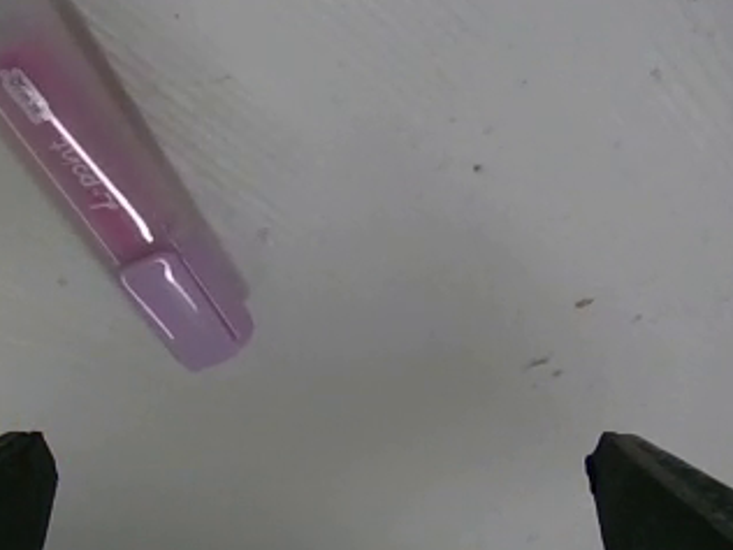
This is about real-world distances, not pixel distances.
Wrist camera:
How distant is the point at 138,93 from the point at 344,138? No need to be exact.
5 centimetres or so.
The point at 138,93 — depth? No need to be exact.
Approximately 19 centimetres.
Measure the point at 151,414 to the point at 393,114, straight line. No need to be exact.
Straight line: 12 centimetres.
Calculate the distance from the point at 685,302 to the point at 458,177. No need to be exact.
It's about 10 centimetres.
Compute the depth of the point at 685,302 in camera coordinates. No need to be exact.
29 centimetres from the camera.
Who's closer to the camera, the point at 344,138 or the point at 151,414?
The point at 344,138 is nearer the lens.
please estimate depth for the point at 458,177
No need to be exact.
23 centimetres, roughly.
